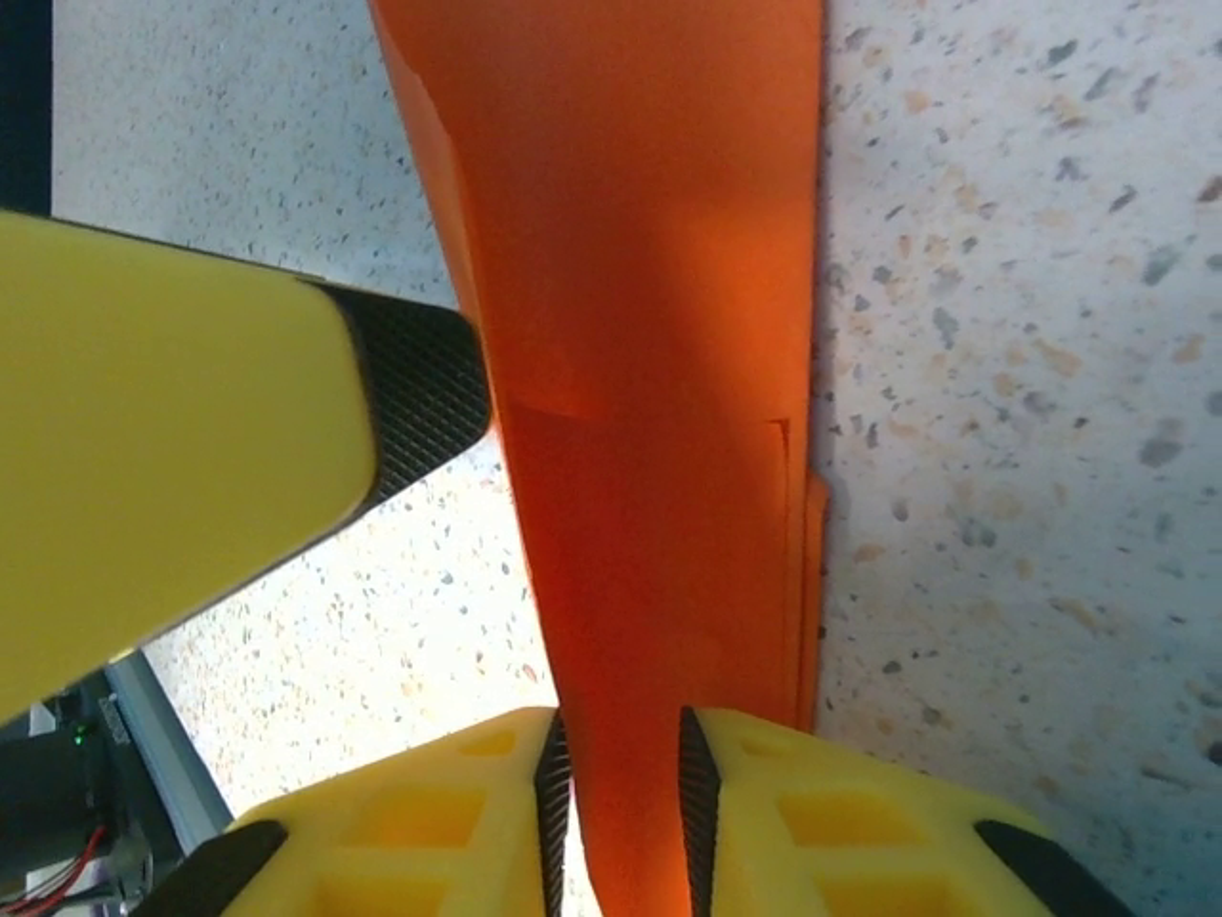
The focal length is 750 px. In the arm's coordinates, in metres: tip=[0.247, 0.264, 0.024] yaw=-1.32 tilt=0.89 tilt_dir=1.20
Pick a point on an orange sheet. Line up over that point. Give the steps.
Orange sheet: at (617, 157)
Where the gripper would land: (702, 715)
Gap right in the image ≈ -0.008 m
Gap up in the image ≈ 0.078 m
Image right, in the arm's axes = (cos(yaw), sin(yaw)) = (cos(-1.32), sin(-1.32)) = (0.248, -0.969)
Image up, in the arm's axes = (-sin(yaw), cos(yaw)) = (0.969, 0.248)
Move = gap right × image right + gap up × image up = -0.008 × (0.248, -0.969) + 0.078 × (0.969, 0.248) = (0.074, 0.027) m
New position = tip + move = (0.247, 0.264) + (0.074, 0.027) = (0.321, 0.291) m
Distance to move = √(0.074² + 0.027²) = 0.079 m
Lined up already (within 0.02 m)? 0.079 ≥ 0.02, so no
